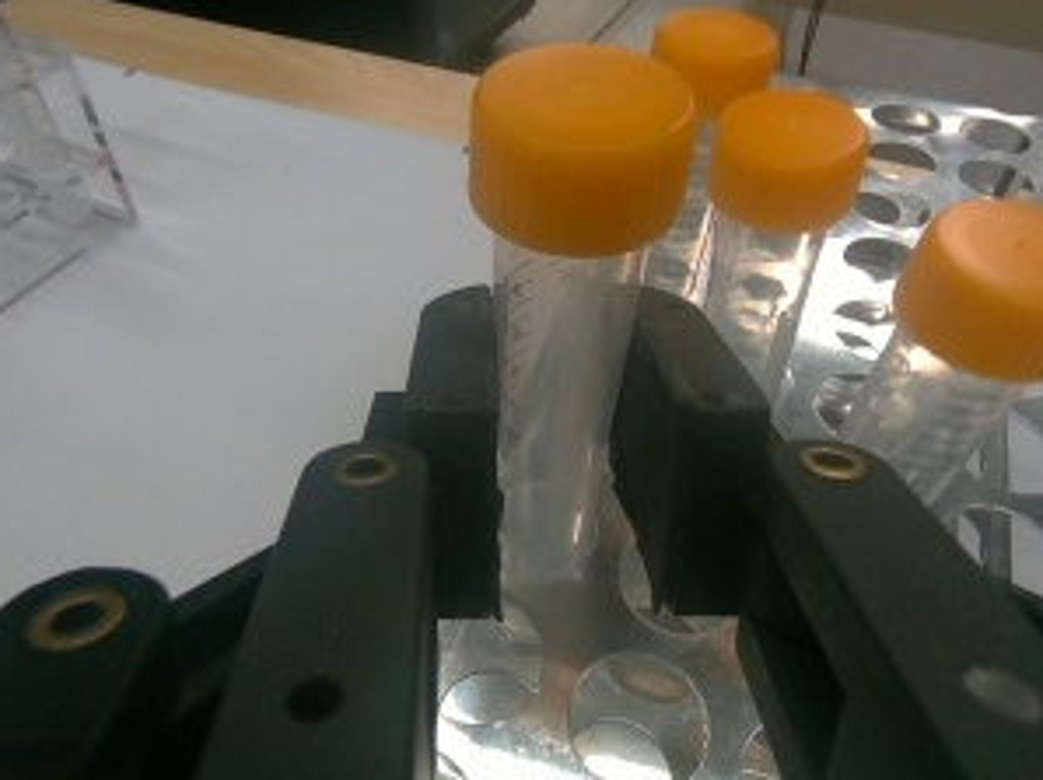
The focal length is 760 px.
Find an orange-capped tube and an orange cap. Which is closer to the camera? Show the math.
Orange-capped tube: pixel (1009, 295), depth ~ 8.0 cm
Orange cap: pixel (579, 110), depth ~ 5.9 cm
Depths: 5.9 < 8.0
Closer: orange cap
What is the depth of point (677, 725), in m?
0.104
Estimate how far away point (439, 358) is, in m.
0.083
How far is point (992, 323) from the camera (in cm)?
8.2
